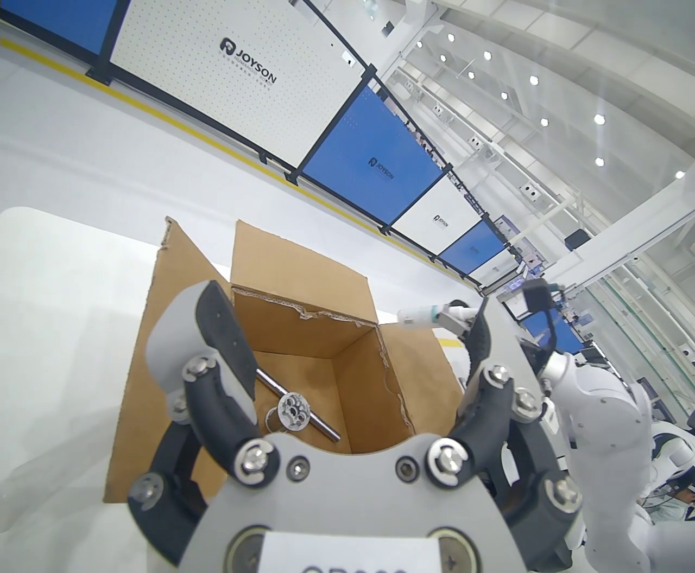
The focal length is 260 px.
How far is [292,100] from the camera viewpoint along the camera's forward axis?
1.981 meters

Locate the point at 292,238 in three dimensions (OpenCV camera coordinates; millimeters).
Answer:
(-462, -373, 1985)

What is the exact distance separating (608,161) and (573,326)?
3.342m

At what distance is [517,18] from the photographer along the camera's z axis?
426.0cm

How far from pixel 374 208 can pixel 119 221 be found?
2522mm

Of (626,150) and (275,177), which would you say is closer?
(275,177)

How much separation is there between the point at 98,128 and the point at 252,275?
1733 mm

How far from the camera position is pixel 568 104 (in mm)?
4663

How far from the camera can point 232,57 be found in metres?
1.661

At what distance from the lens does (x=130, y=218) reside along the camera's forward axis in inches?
45.21

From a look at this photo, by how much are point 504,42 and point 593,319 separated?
5983 millimetres

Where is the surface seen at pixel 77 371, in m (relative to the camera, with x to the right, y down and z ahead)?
(-0.342, 0.105, 0.298)

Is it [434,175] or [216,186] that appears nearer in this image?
[216,186]

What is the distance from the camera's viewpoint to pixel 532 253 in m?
5.301

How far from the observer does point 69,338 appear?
12.24 inches

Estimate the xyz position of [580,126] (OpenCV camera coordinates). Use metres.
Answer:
(4.412, -3.126, 4.649)

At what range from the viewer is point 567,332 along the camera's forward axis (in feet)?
16.152

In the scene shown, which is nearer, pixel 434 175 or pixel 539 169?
pixel 434 175

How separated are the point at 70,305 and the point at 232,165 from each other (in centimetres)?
197.5

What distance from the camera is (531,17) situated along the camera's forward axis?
13.532ft

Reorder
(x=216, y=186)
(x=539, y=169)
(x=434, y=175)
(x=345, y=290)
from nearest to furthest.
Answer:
(x=345, y=290) < (x=216, y=186) < (x=434, y=175) < (x=539, y=169)

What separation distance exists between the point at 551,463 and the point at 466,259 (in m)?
4.987

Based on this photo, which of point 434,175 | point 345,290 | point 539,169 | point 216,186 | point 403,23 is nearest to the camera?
point 345,290
